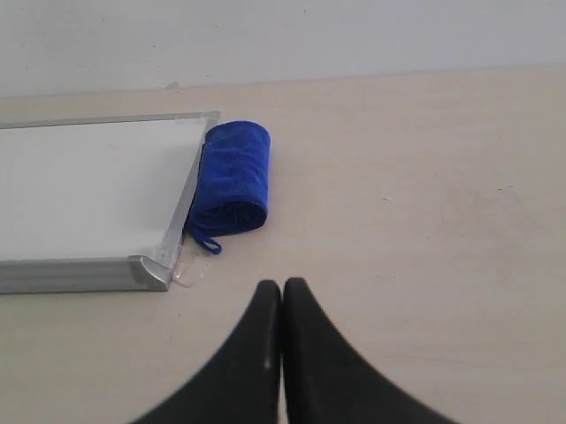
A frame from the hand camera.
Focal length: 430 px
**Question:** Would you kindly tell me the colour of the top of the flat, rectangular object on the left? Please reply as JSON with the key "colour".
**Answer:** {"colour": "white"}

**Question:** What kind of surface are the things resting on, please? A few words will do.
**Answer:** A light wood-look tabletop

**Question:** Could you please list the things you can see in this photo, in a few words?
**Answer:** Rolled blue fabric, white-topped board, dark gripper, table

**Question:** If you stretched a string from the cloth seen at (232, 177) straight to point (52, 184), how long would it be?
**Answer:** about 22.2 centimetres

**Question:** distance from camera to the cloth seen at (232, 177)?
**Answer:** about 39.9 centimetres

